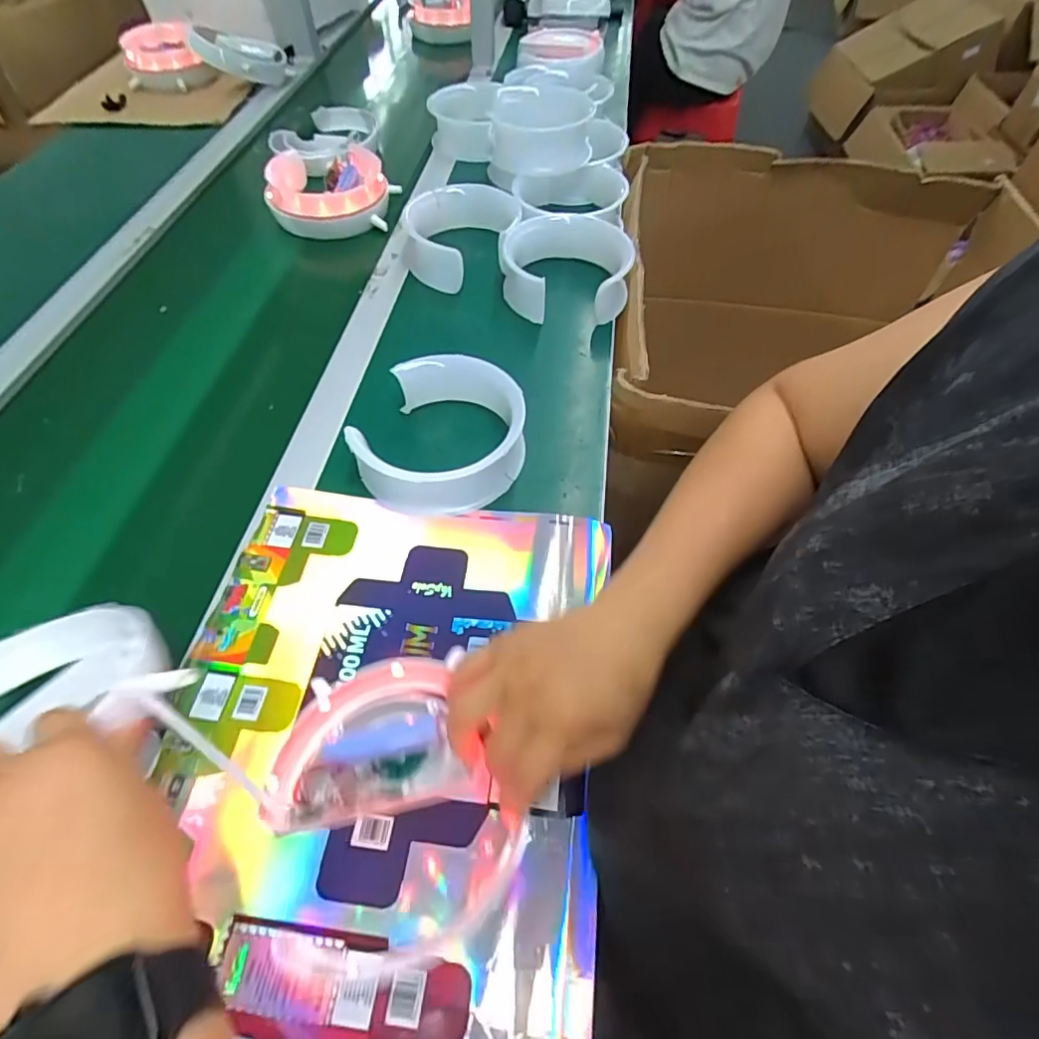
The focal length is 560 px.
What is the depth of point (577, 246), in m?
0.596
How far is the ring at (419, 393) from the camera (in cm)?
48.4
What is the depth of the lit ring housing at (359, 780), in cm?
32.3
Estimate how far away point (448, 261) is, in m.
0.638
